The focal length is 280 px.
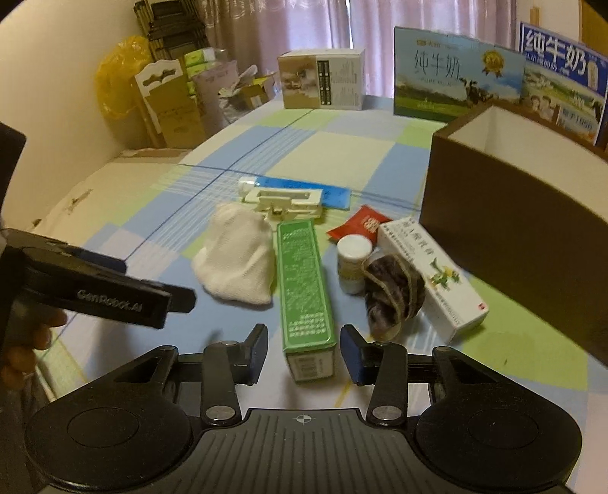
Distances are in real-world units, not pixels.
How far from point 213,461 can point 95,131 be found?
5.882 ft

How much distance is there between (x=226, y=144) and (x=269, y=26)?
1360 millimetres

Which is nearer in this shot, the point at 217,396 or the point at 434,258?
the point at 217,396

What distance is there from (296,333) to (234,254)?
118mm

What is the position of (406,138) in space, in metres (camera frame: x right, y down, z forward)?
(0.181, -0.218, 0.443)

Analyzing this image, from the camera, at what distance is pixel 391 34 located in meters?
1.039

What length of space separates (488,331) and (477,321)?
2.6cm

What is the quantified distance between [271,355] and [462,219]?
196mm

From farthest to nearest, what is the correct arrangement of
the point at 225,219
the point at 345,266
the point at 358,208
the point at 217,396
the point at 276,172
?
the point at 276,172 > the point at 358,208 > the point at 225,219 > the point at 345,266 > the point at 217,396

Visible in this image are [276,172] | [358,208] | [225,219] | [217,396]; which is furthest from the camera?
[276,172]

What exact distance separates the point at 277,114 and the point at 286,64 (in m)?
0.123

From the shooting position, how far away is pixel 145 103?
1047 mm

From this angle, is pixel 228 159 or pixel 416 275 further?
pixel 228 159

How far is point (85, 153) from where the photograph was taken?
3.859ft

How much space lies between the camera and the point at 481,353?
0.614 ft

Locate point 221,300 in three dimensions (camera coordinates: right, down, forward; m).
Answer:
(-0.074, 0.033, 0.251)

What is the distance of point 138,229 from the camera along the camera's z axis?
0.345m

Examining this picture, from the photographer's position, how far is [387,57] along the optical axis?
1.145 meters

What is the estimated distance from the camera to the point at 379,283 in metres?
0.186

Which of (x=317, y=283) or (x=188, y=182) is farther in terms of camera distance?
(x=188, y=182)

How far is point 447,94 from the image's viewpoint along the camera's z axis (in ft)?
1.456

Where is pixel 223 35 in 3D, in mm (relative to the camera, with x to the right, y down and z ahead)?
(-518, -1484, 1361)

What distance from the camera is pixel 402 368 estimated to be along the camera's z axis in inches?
3.06
